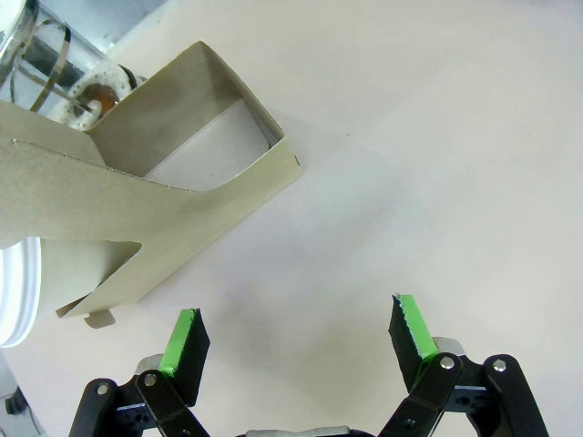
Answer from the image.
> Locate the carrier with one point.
(183, 174)
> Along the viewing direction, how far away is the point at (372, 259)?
about 23.4 cm
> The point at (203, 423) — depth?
about 24.2 cm
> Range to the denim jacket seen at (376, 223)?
I don't see a denim jacket.
